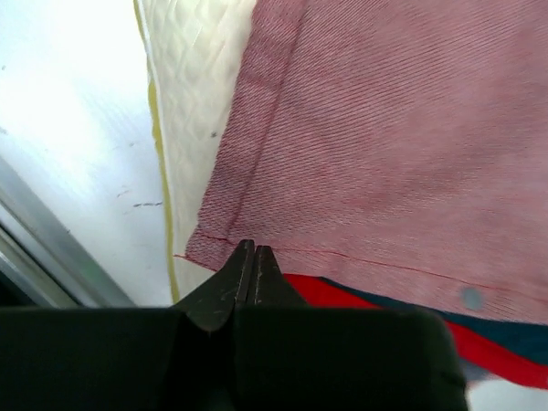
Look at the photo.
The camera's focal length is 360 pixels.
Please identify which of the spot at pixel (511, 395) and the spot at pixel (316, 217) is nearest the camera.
spot at pixel (316, 217)
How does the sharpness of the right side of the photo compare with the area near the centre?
The right side is blurrier than the area near the centre.
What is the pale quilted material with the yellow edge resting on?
A white, shiny surface
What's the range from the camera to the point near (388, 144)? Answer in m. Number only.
0.153
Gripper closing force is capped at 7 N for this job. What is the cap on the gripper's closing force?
The gripper's closing force is capped at 7 N.
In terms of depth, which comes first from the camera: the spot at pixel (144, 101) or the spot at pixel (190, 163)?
spot at pixel (190, 163)
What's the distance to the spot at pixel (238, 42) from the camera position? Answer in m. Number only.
0.161
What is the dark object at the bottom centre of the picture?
It is the black gripper, with its fingertips pointing up into the view.
